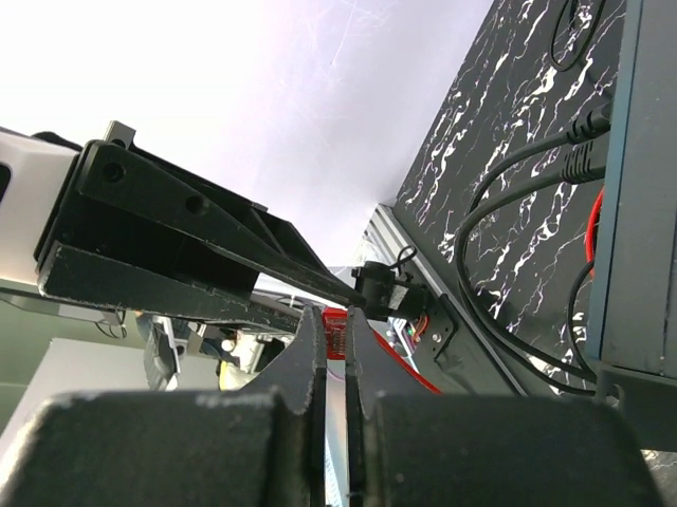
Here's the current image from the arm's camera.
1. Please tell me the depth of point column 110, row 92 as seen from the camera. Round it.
71 centimeters
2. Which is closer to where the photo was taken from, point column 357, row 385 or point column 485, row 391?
point column 357, row 385
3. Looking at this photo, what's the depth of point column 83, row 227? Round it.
17 centimeters
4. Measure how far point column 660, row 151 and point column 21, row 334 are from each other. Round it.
289 centimeters
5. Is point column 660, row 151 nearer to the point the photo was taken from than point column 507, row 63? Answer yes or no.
yes
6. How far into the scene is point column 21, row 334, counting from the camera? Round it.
227 centimeters
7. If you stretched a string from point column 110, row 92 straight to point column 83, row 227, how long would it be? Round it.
67 centimeters
